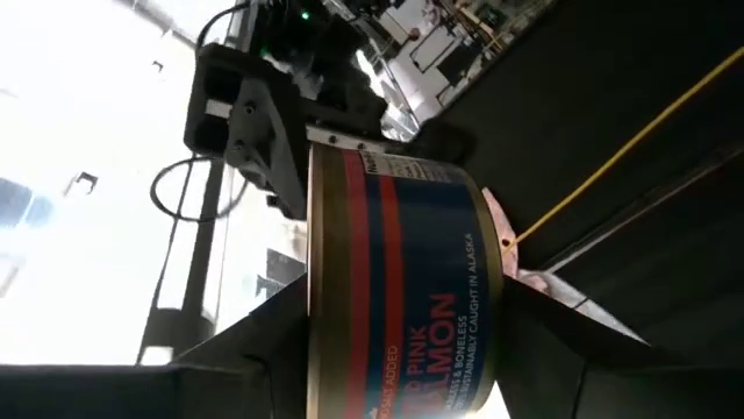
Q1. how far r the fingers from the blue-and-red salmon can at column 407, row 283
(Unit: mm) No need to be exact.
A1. ~28mm

